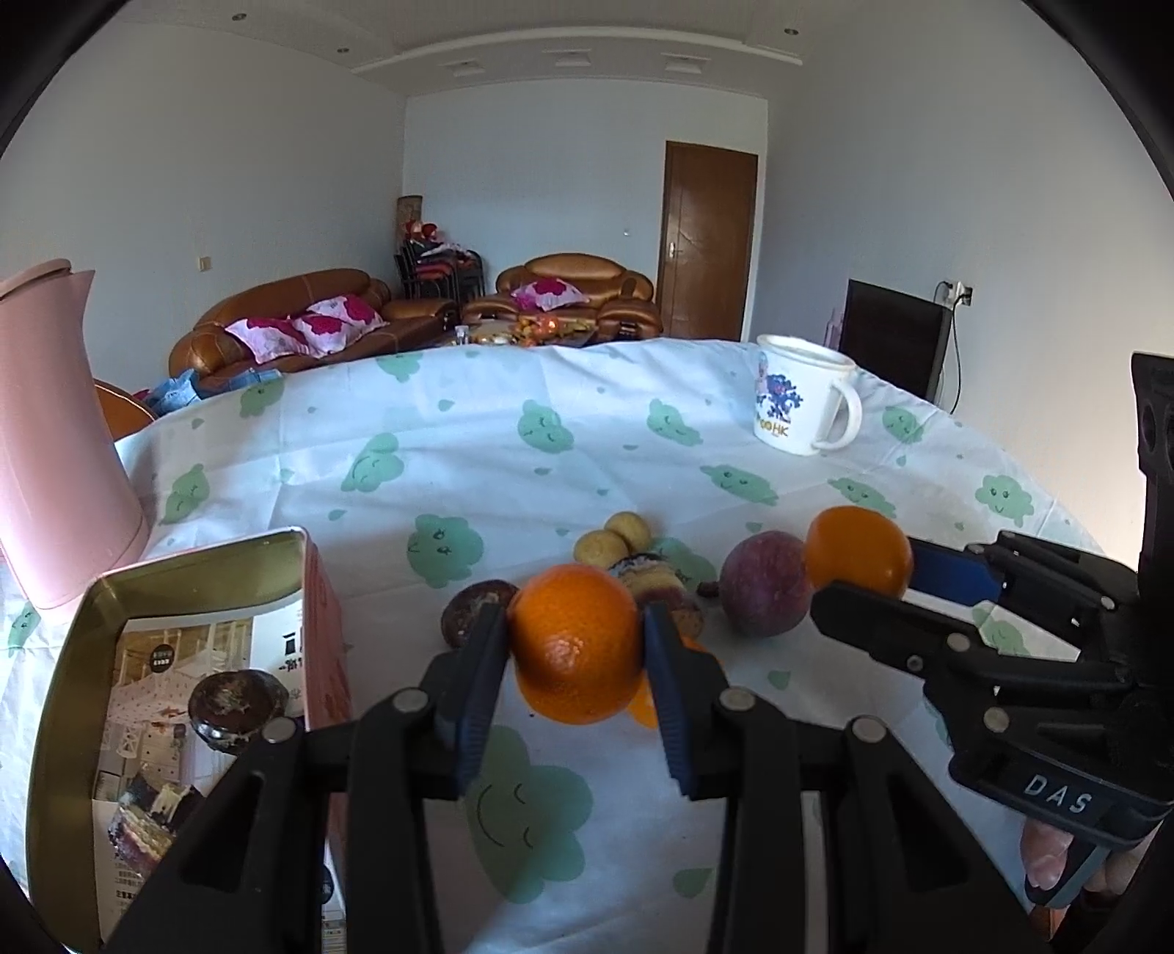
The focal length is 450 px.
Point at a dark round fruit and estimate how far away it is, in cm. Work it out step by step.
Position in the image: (483, 591)
Opposite edges: (442, 636), (503, 580)
Apparent size = √((503 - 442)² + (636 - 580)²) = 83 px
Real size ≈ 3.6 cm
Depth = focal length · real size / apparent size = 450 · 3.6 / 83 = 19.5 cm
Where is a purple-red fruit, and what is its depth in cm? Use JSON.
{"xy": [764, 588], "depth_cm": 17.9}
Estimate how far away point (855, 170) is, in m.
1.76
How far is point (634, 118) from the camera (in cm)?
301.6
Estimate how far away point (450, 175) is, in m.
3.44
